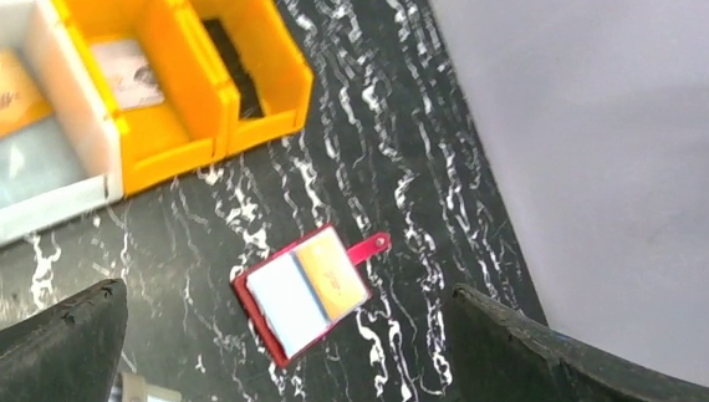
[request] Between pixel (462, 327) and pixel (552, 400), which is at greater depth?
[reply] pixel (462, 327)
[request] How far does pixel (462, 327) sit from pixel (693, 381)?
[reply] 81.7 cm
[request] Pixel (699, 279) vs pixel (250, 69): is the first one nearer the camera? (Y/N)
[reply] N
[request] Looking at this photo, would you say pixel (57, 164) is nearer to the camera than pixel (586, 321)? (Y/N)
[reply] Y
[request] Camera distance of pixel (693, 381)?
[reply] 78.7 cm
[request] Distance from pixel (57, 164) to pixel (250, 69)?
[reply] 26.2 cm
